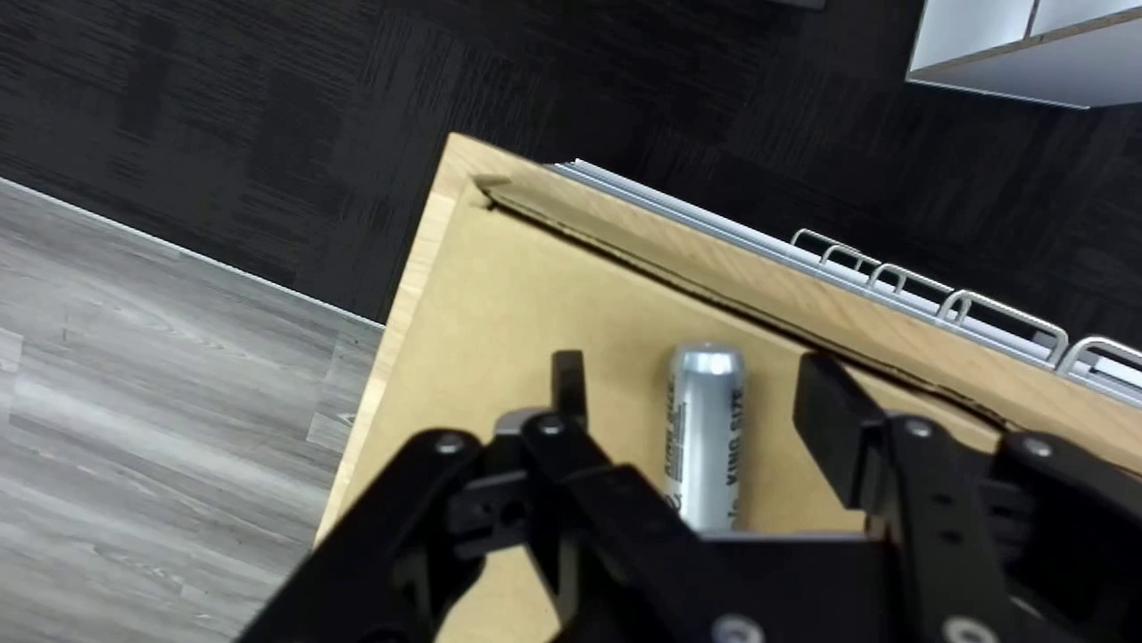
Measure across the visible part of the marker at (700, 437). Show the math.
Actual size ≈ 1.9 cm
Endpoints: (667, 436), (739, 439)
Size in pixels = √((739 − 667)² + (439 − 436)²) = 72 px
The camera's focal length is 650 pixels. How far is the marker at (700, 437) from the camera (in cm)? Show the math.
Depth = focal length × actual size ÷ size in pixels = 650 × 1.9 ÷ 72 = 17.2 cm
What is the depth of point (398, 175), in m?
1.104
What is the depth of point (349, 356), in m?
1.180
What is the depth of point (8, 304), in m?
1.179
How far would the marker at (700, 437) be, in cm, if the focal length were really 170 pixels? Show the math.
Depth = focal length × actual size ÷ size in pixels = 170 × 1.9 ÷ 72 = 4.5 cm
